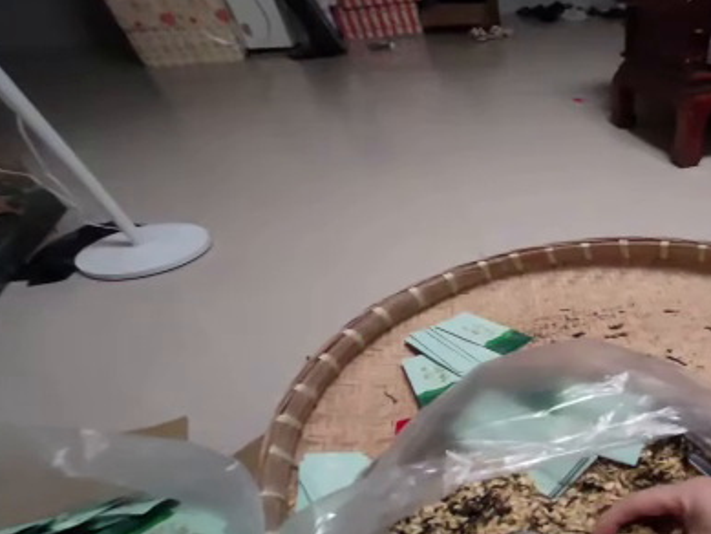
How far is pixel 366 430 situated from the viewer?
625mm

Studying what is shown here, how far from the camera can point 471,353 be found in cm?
65.1

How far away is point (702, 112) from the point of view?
66.71 inches

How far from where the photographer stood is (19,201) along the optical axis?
2.433 metres

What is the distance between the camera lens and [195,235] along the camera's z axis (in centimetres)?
201.3

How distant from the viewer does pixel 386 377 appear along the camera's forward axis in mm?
688

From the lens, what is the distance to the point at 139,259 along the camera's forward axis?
6.786 ft

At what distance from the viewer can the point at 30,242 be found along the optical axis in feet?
7.570

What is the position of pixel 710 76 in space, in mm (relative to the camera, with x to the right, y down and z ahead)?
(1119, -831, 1664)

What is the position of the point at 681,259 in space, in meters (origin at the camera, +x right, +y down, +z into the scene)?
(0.420, -0.021, 0.668)

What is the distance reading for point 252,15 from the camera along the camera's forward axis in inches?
186.24

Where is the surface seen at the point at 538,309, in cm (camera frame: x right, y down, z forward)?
(23.3, 7.2, 71.2)
